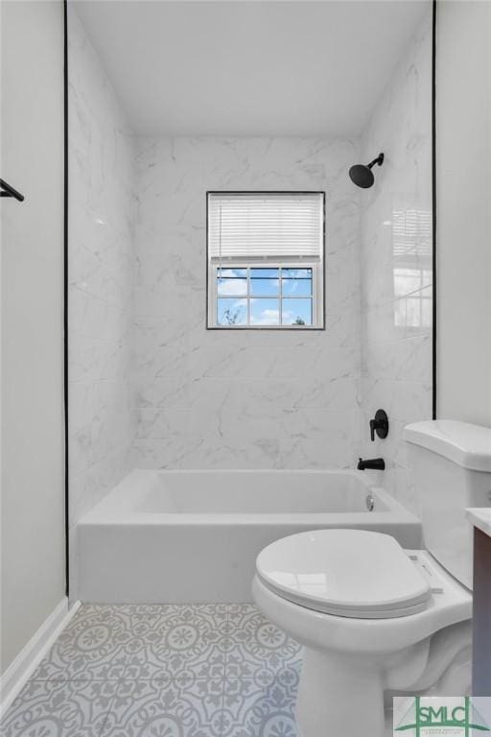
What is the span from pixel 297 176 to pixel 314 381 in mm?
1353

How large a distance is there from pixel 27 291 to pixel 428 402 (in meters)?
1.63

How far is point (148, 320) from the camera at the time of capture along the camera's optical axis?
110 inches

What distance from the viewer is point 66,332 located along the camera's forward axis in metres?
1.76

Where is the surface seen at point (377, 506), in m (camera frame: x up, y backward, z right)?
(-0.70, -2.16, 0.67)

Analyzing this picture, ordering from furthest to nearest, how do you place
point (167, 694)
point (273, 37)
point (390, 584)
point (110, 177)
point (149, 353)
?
point (149, 353)
point (110, 177)
point (273, 37)
point (167, 694)
point (390, 584)

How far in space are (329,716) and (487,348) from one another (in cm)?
118

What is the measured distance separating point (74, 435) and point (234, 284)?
1.53m

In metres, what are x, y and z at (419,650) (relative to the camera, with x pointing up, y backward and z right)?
(-0.76, -1.15, 0.47)

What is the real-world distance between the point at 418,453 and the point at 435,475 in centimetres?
12

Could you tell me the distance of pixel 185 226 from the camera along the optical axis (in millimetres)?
2795

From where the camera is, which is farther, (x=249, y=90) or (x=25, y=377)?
(x=249, y=90)

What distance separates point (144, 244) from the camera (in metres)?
2.79

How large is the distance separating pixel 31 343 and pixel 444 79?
1883 millimetres

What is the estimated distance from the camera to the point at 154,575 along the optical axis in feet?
6.07

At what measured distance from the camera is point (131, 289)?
272 cm

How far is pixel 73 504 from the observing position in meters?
1.83

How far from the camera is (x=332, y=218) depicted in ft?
9.14

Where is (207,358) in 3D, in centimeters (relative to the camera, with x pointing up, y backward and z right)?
(7, -280, -25)

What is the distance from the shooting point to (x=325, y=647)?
1.06 m

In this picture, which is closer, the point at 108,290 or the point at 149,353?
the point at 108,290

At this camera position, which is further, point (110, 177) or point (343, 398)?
point (343, 398)

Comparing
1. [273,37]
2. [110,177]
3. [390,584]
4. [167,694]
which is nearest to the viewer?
[390,584]
